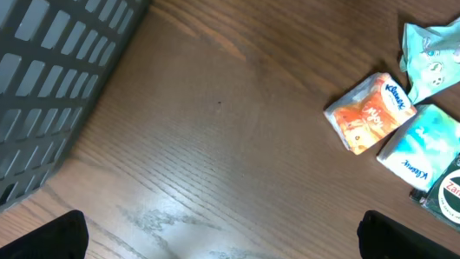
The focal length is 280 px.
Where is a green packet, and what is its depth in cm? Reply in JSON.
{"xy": [459, 201], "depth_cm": 27.7}
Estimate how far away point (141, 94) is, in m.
0.320
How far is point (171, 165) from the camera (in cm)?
32.0
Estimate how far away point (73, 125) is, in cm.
28.4
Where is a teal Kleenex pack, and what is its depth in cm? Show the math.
Position in the image: (427, 143)
Edges: (399, 176), (449, 116)
Size in pixels = sqrt((449 - 399)^2 + (176 - 116)^2) = 78 px
True size: about 7.5 cm
Depth = focal length * true size / size in pixels = 280 * 7.5 / 78 = 26.9 cm
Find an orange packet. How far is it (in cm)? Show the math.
Position in the image: (375, 109)
Edges: (338, 134), (402, 88)
Size in pixels = sqrt((402 - 338)^2 + (134 - 88)^2) = 79 px
True size: about 7.5 cm
Depth = focal length * true size / size in pixels = 280 * 7.5 / 79 = 26.6 cm
